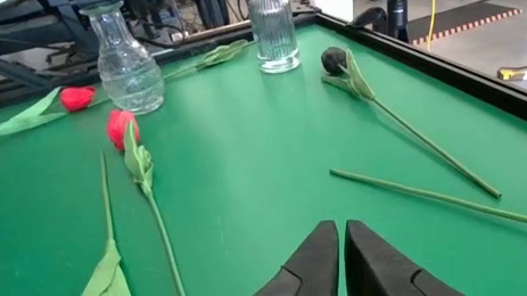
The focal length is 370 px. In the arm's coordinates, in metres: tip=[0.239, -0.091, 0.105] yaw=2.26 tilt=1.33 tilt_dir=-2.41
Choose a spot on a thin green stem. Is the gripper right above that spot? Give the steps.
Thin green stem: at (150, 197)
Going straight down, the gripper lands: below the picture
Gap right in the picture ≈ -0.170 m
Gap up in the picture ≈ 0.183 m
Picture right, in the arm's axes = (cos(yaw), sin(yaw)) = (cos(2.26), sin(2.26)) = (-0.636, 0.772)
Picture up, in the arm's axes = (-sin(yaw), cos(yaw)) = (-0.772, -0.636)
Move = gap right × picture right + gap up × picture up = -0.170 × (-0.636, 0.772) + 0.183 × (-0.772, -0.636) = (-0.033, -0.248) m
New position = tip + move = (0.239, -0.091) + (-0.033, -0.248) = (0.206, -0.339) m
Length of the move = √((-0.033)² + (-0.248)²) = 0.250 m
Lined up (within 0.02 m)? 0.250 ≥ 0.02, so no
